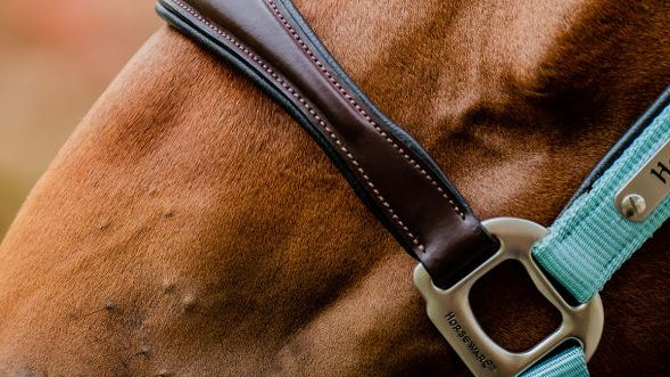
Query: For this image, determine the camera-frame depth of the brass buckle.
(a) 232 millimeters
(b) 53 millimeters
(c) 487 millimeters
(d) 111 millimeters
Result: (c) 487 millimeters
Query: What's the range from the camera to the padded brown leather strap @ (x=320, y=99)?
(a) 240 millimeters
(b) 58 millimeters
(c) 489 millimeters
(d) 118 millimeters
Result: (c) 489 millimeters
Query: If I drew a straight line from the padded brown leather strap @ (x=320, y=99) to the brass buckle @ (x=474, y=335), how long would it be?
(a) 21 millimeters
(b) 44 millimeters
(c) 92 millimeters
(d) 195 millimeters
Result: (c) 92 millimeters
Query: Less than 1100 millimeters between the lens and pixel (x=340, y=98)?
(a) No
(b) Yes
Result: (b) Yes
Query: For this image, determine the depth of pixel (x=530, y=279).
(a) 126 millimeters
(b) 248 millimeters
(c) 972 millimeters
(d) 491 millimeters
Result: (d) 491 millimeters
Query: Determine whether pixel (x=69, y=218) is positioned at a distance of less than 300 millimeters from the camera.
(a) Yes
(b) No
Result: (b) No
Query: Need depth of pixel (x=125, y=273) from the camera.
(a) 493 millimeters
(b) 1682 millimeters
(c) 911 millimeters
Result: (a) 493 millimeters
